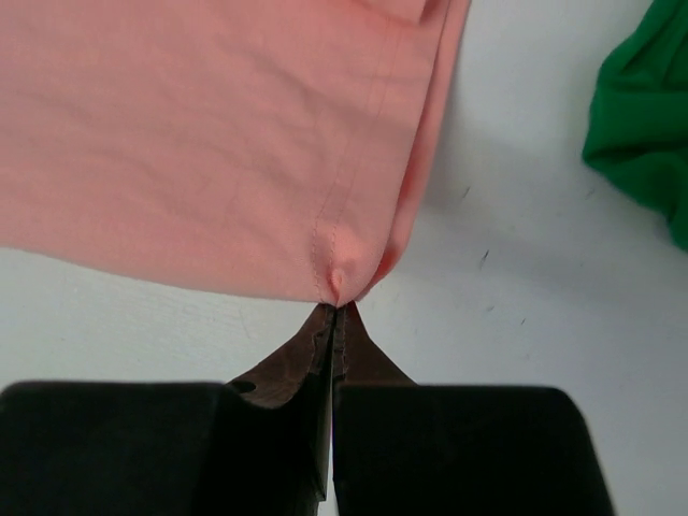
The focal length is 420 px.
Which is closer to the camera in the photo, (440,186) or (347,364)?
(347,364)

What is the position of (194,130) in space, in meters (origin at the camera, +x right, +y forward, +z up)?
(-0.083, 0.220, 0.066)

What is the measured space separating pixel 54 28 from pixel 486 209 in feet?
0.79

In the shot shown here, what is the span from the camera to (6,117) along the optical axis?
0.23m

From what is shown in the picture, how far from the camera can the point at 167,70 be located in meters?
0.21

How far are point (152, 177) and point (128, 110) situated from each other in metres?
0.04

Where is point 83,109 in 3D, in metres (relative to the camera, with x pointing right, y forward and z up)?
(-0.144, 0.223, 0.078)

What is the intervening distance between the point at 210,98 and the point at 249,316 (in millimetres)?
122

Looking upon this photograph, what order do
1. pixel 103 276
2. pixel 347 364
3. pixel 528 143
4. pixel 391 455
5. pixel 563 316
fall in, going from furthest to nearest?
pixel 103 276, pixel 563 316, pixel 528 143, pixel 347 364, pixel 391 455

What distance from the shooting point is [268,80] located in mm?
209

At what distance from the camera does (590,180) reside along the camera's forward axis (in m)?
0.21

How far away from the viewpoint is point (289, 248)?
22.7cm

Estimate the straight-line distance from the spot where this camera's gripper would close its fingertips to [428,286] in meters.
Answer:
0.10

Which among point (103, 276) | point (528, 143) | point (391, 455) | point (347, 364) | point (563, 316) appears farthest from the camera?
point (103, 276)

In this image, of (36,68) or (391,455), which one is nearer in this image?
(391,455)

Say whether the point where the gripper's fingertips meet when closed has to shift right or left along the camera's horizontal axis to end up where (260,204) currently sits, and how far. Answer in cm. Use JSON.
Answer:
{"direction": "left", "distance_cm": 4.4}

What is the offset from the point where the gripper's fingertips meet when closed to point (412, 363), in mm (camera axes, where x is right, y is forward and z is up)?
(40, 99, -45)

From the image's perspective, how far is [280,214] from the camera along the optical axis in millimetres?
225

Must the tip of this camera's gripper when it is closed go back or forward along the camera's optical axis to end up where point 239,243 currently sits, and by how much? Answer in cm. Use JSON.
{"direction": "forward", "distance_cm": 8.2}

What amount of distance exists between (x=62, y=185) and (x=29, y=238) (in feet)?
0.13

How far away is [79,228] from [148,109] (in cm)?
8.1

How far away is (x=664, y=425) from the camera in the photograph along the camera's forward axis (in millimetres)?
243

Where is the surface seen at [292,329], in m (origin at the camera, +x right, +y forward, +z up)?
(-0.035, 0.249, -0.043)

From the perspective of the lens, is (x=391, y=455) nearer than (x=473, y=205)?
Yes

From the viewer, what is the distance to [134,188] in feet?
0.76

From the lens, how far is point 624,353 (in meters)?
0.23

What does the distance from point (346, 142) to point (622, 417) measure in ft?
0.73
